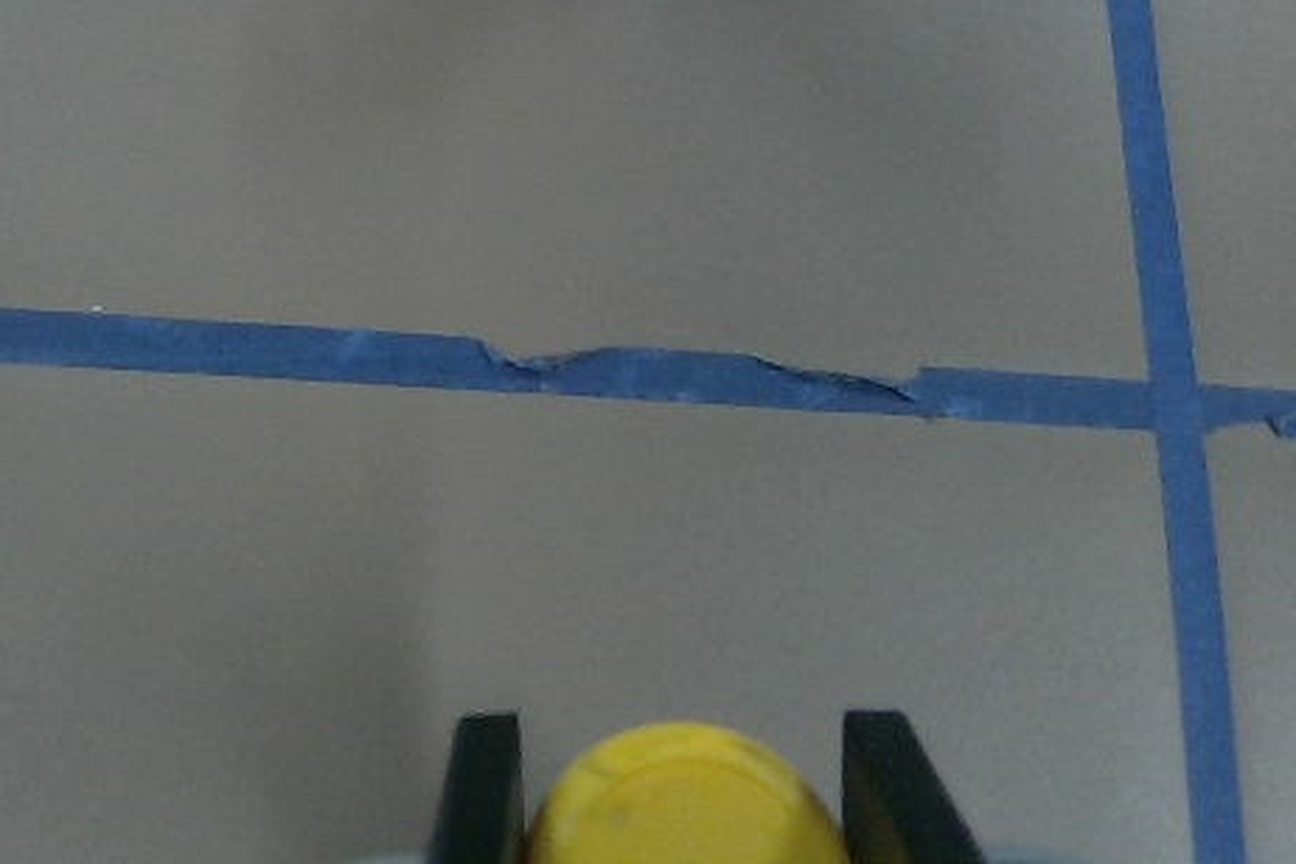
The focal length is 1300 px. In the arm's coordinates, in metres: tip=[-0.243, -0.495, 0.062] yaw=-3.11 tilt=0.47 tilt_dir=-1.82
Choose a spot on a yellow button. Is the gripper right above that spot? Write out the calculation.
Yellow button: pixel (685, 859)
Where the gripper would land: (679, 795)
Error right in the picture ~ -0.002 m
Error up in the picture ~ -0.007 m
Picture right, in the arm's axes = (cos(yaw), sin(yaw)) = (cos(-3.11), sin(-3.11)) = (-1.000, -0.032)
Picture up, in the arm's axes = (-sin(yaw), cos(yaw)) = (0.032, -1.000)
Move = error right * picture right + error up * picture up = -0.002 * (-1.000, -0.032) + (-0.007) * (0.032, -1.000) = (0.002, 0.007) m
Goal = tip + move = (-0.243, -0.495) + (0.002, 0.007) = (-0.241, -0.488) m
Distance to move = sqrt(0.002**2 + 0.007**2) = 0.007 m
Lined up (within 0.02 m)? 0.007 < 0.02, so yes
